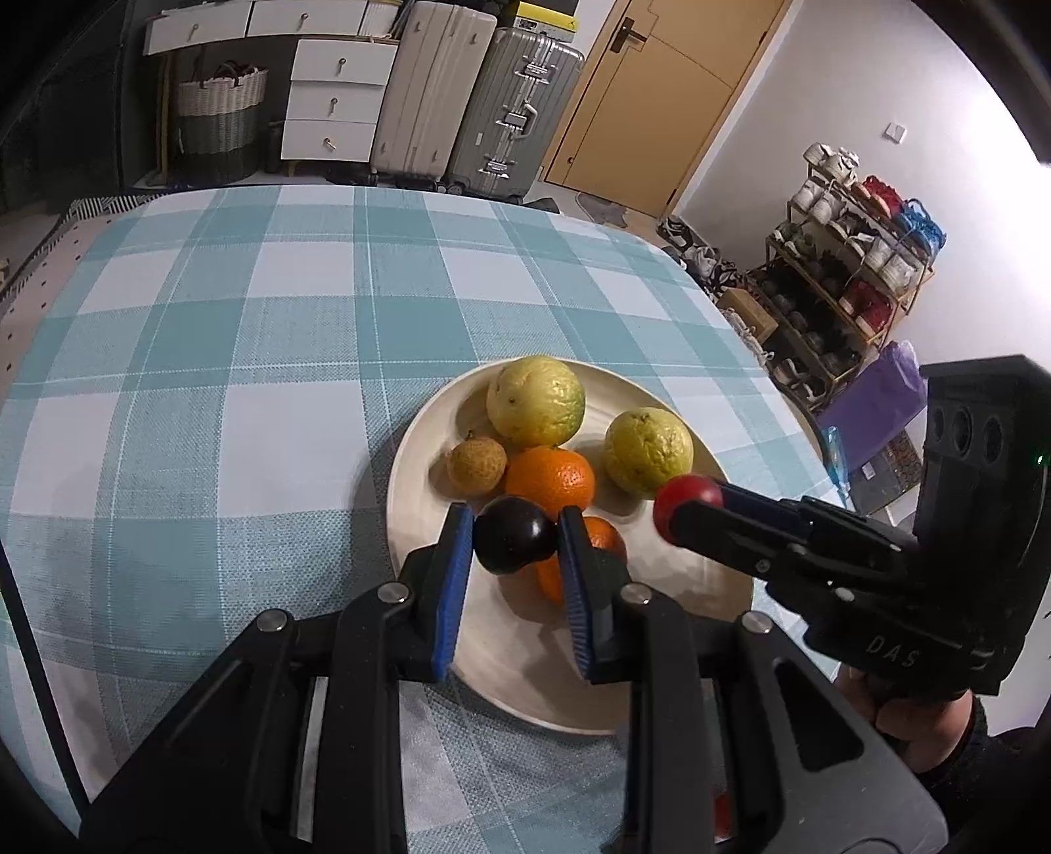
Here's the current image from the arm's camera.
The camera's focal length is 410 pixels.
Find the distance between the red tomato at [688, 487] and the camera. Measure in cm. 14.7cm.
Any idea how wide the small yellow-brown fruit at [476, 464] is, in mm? 27mm.
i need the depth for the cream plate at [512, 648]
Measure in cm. 14.9cm.
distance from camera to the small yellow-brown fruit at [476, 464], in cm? 17.1cm.
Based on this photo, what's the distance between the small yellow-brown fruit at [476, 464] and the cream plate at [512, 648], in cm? 8.2cm.
